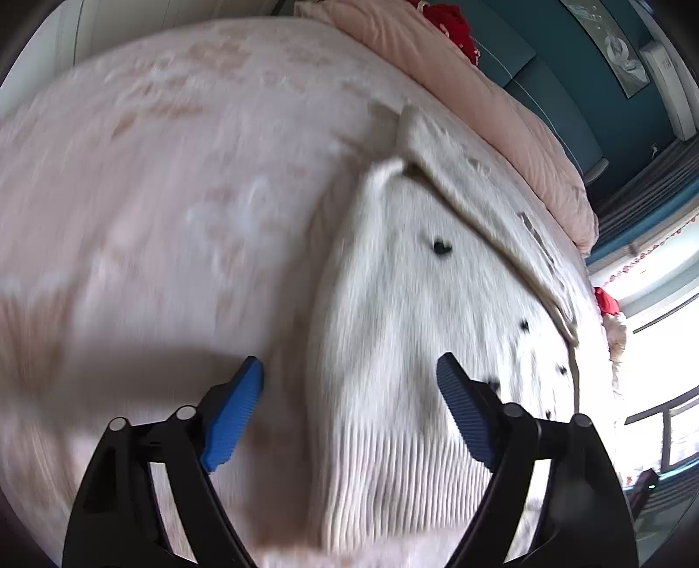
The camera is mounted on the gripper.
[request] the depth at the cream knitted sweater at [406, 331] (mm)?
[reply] 171 millimeters
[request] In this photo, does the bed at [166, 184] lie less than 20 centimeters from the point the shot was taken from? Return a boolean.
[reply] True
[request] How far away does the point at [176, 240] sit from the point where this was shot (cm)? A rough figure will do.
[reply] 12 centimeters
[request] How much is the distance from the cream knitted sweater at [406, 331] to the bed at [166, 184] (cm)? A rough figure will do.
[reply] 18 centimeters
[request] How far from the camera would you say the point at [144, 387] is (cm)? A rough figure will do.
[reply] 8 centimeters
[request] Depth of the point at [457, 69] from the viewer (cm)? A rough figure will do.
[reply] 58 centimeters
